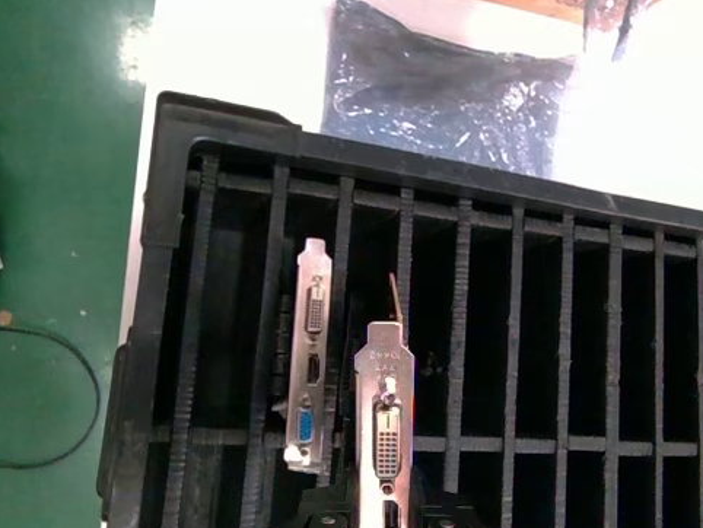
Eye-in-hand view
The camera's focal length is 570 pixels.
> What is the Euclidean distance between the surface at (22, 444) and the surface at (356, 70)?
84.5 centimeters.
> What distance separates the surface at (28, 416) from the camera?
93.3 centimeters.
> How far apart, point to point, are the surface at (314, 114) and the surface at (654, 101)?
35.5 centimeters.
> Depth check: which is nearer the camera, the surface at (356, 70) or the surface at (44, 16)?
The surface at (356, 70).
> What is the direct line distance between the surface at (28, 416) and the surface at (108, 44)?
66.6 centimeters.
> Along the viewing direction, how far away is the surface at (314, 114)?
46.7 centimeters.
